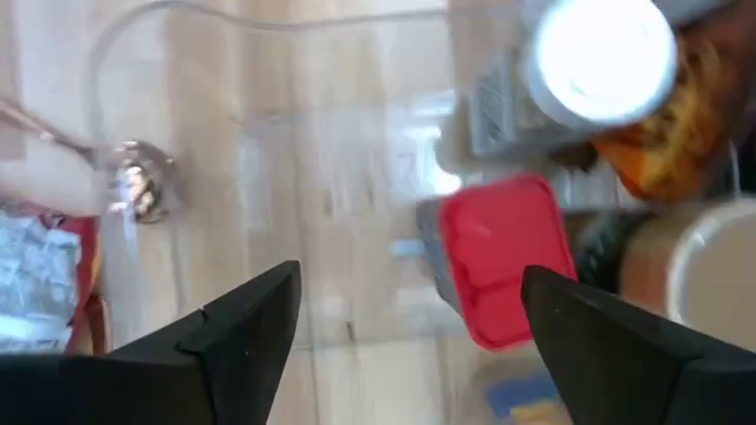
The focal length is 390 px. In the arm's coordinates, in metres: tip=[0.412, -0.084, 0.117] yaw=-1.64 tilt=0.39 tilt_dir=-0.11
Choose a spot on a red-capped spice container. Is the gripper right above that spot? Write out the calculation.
Red-capped spice container: pixel (500, 218)
Where the gripper would land: (391, 250)
Gap right in the picture ≈ 0.039 m
Gap up in the picture ≈ 0.018 m
Picture right, in the arm's axes = (cos(yaw), sin(yaw)) = (cos(-1.64), sin(-1.64)) = (-0.069, -0.998)
Picture up, in the arm's axes = (-sin(yaw), cos(yaw)) = (0.998, -0.069)
Move = gap right * picture right + gap up * picture up = 0.039 * (-0.069, -0.998) + 0.018 * (0.998, -0.069) = (0.015, -0.040) m
Goal = tip + move = (0.412, -0.084) + (0.015, -0.040) = (0.427, -0.124) m
Distance to move = sqrt(0.015^2 + (-0.040)^2) = 0.043 m
Lined up (within 0.02 m)? 0.043 >= 0.02, so no
